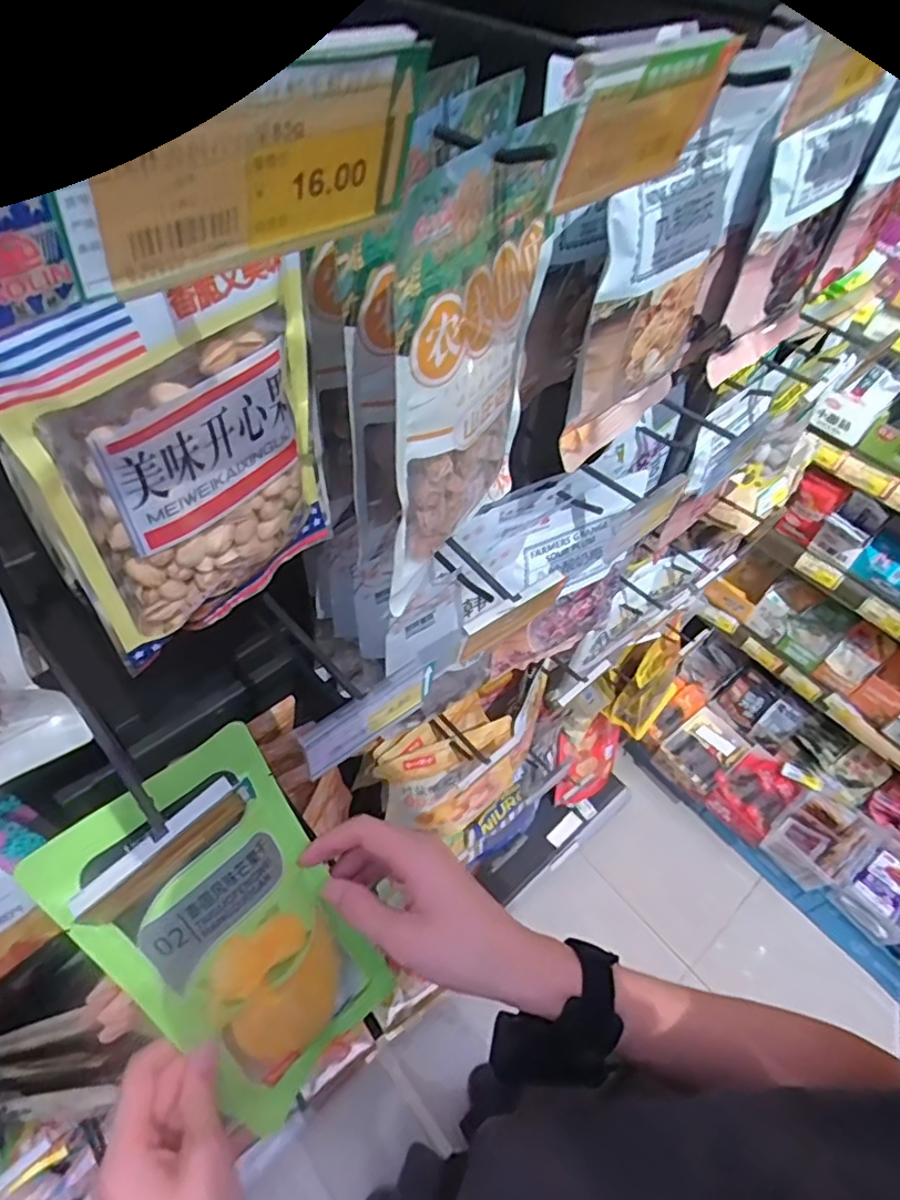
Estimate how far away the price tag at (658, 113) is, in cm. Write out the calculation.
Opposite edges: (553, 212), (741, 39)
Actual span ~ 8.6 cm
Apparent span = sqrt((741 - 553)**2 + (212 - 39)**2) = 255 px
Focal length ~ 640 px
Distance = focal length * actual span / apparent span = 640 * 8.6 / 255 = 21.6 cm
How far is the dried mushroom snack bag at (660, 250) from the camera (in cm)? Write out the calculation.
Opposite edges: (727, 82), (574, 469)
Actual span ~ 26.9 cm
Apparent span = sqrt((727 - 574)**2 + (469 - 82)**2) = 416 px
Distance = focal length * actual span / apparent span = 640 * 26.9 / 416 = 41.4 cm
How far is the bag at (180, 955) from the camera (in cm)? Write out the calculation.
Opposite edges: (73, 824), (277, 1130)
Actual span ~ 21.8 cm
Apparent span = sqrt((277 - 73)**2 + (1130 - 824)**2) = 368 px
Distance = focal length * actual span / apparent span = 640 * 21.8 / 368 = 37.9 cm
